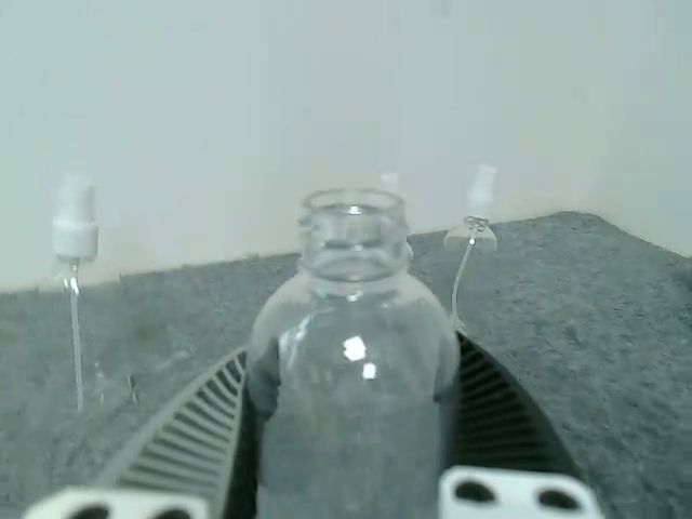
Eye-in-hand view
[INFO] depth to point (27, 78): 35.2 cm
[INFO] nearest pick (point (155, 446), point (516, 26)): point (155, 446)
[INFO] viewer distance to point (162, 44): 37.2 cm
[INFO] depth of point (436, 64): 46.7 cm
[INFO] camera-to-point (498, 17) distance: 46.7 cm
